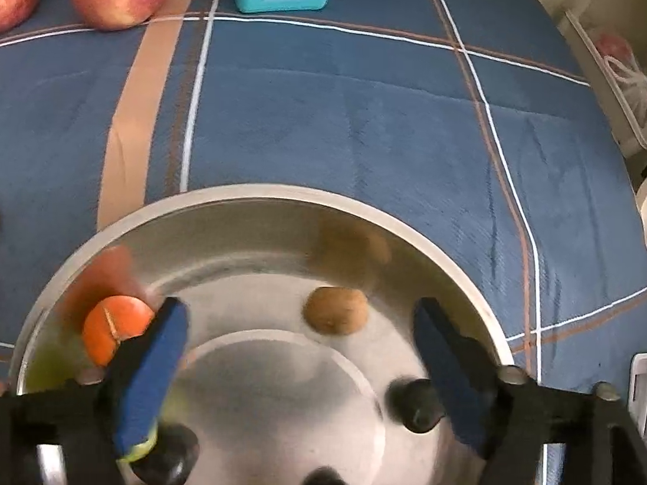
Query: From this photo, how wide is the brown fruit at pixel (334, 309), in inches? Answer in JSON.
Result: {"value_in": 1.2}
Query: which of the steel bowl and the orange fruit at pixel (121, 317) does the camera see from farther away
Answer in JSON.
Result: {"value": "steel bowl"}
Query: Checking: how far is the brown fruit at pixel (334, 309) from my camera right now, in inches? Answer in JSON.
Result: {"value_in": 5.8}
